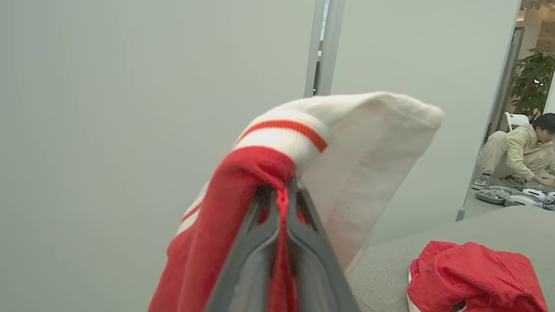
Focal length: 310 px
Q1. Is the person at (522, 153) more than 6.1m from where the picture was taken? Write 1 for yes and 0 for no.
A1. 0

